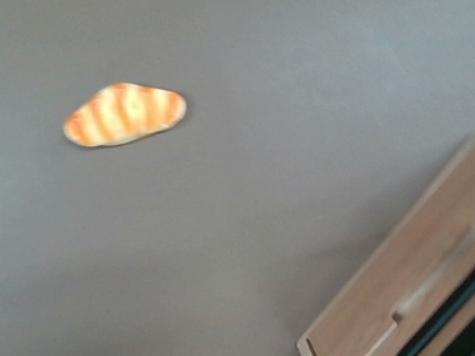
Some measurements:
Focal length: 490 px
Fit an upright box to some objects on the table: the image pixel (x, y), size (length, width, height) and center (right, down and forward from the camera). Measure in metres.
1. orange striped bread toy: [124, 113]; [0.132, 0.062, 0.038]; [-0.126, -0.072, 0.557] m

